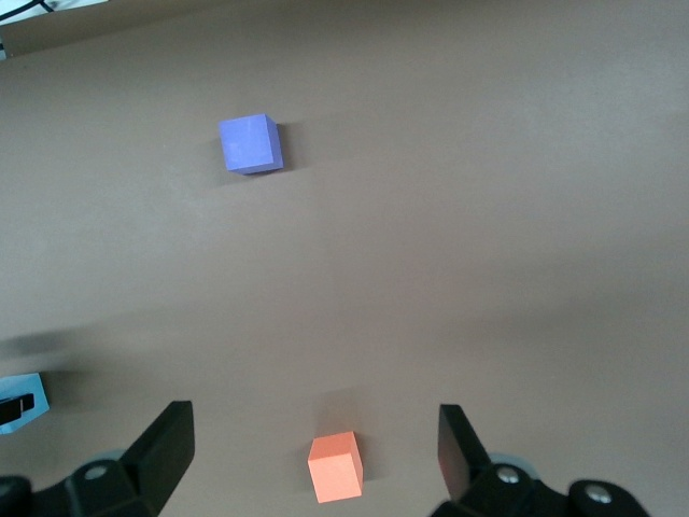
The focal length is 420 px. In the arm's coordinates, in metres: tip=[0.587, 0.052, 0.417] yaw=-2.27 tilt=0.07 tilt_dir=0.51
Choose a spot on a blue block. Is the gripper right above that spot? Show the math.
Blue block: pixel (250, 139)
Spot straight below the gripper: (357, 276)
Error right in the image ~ -0.128 m
Error up in the image ~ 0.175 m
Image right, in the arm's axes = (cos(yaw), sin(yaw)) = (cos(-2.27), sin(-2.27)) = (-0.644, -0.765)
Image up, in the arm's axes = (-sin(yaw), cos(yaw)) = (0.765, -0.644)
Move = error right * image right + error up * image up = -0.128 * (-0.644, -0.765) + 0.175 * (0.765, -0.644) = (0.216, -0.015) m
Goal = tip + move = (0.587, 0.052) + (0.216, -0.015) = (0.803, 0.037) m
Length of the move = sqrt(0.216**2 + (-0.015)**2) = 0.217 m
Lined up (within 0.02 m)? 0.217 >= 0.02, so no
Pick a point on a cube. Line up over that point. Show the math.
Cube: pixel (336, 467)
Spot straight below the gripper: (357, 276)
Error right in the image ~ -0.028 m
Error up in the image ~ -0.254 m
Image right, in the arm's axes = (cos(yaw), sin(yaw)) = (cos(-2.27), sin(-2.27)) = (-0.644, -0.765)
Image up, in the arm's axes = (-sin(yaw), cos(yaw)) = (0.765, -0.644)
Move = error right * image right + error up * image up = -0.028 * (-0.644, -0.765) + (-0.254) * (0.765, -0.644) = (-0.176, 0.185) m
Goal = tip + move = (0.587, 0.052) + (-0.176, 0.185) = (0.411, 0.237) m
Length of the move = sqrt((-0.176)**2 + 0.185**2) = 0.255 m
Lined up before the move (within 0.02 m)? 0.255 >= 0.02, so no
